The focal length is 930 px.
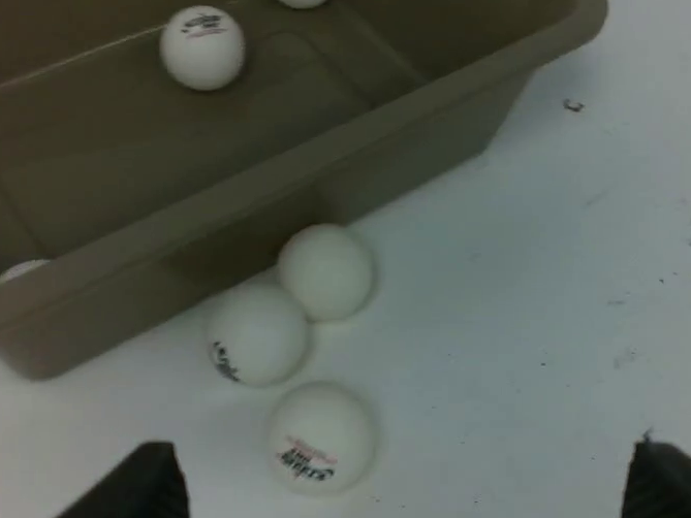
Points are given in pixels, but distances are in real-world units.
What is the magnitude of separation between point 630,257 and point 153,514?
38.7cm

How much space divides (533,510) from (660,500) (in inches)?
10.59

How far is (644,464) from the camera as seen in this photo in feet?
0.352

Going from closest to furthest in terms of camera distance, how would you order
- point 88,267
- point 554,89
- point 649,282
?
1. point 88,267
2. point 649,282
3. point 554,89

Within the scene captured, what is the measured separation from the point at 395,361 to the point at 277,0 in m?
0.245

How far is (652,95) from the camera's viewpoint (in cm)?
53.9

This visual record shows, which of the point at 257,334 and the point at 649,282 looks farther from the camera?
the point at 649,282

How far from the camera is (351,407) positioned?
362 mm

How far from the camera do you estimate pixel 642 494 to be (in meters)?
0.107

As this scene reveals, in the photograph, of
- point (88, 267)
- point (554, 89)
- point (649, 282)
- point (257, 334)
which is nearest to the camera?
point (88, 267)

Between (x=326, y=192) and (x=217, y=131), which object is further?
(x=217, y=131)

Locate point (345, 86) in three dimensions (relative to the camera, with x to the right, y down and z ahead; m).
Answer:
(0.000, -0.092, 0.499)

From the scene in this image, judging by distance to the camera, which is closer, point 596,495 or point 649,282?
point 596,495

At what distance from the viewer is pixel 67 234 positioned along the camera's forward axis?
420 mm

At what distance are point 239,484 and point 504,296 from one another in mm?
151

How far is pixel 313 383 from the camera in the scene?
0.369 metres

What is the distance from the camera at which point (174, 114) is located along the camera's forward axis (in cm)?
47.2

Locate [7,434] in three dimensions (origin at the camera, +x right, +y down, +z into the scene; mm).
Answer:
(-129, 67, 362)

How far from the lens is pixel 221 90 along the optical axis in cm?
48.6

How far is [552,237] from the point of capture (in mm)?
455

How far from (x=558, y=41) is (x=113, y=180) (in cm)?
21.2

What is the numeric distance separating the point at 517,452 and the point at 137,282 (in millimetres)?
165

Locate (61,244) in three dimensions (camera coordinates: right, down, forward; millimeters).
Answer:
(-124, -6, 416)
